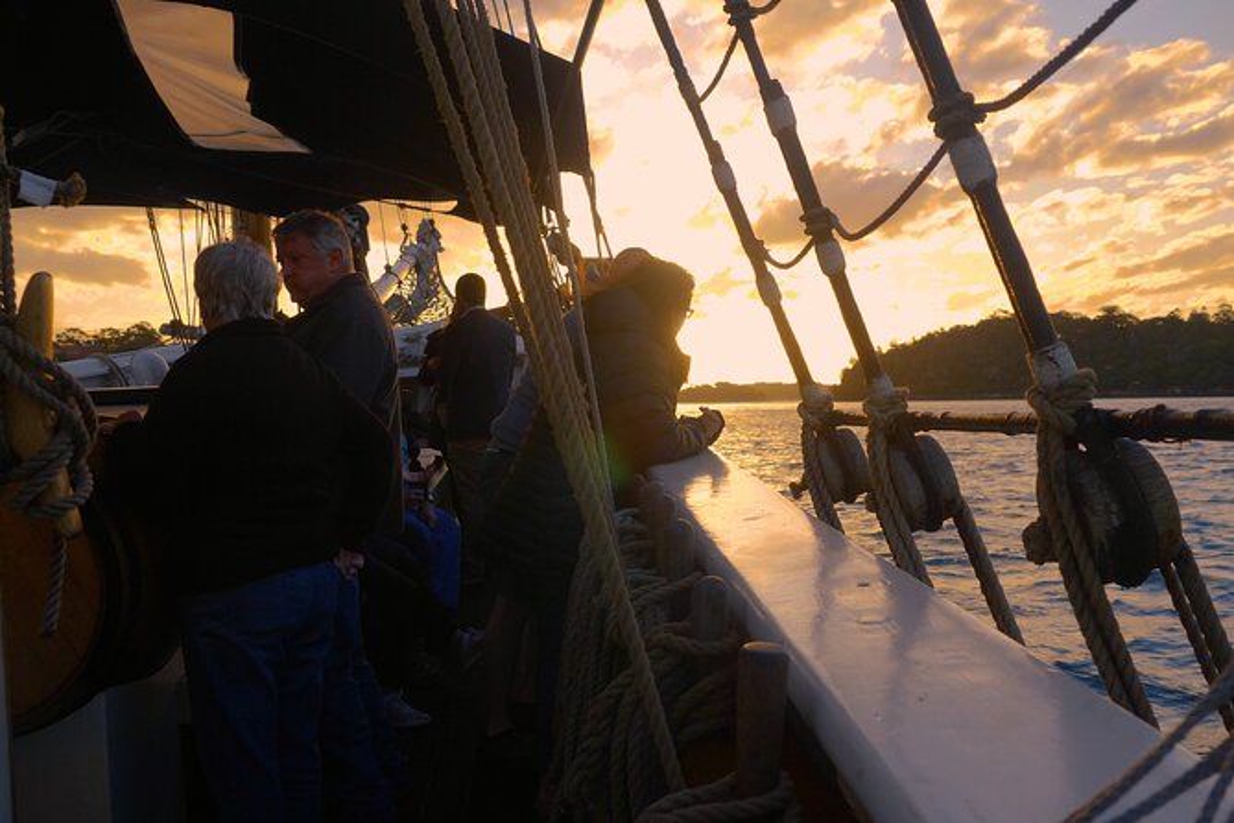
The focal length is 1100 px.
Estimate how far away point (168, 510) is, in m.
2.025
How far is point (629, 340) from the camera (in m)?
2.733
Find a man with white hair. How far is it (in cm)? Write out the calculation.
Location: (373, 382)
Endpoints: (334, 216), (367, 820)
Size in the image = √((367 − 334)² + (820 − 216)²) = 605 px
Physical size ≈ 152.4 cm
Depth = focal length × physical size / size in the image = 1100 × 152.4 / 605 = 277.1 cm
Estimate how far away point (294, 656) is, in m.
2.197
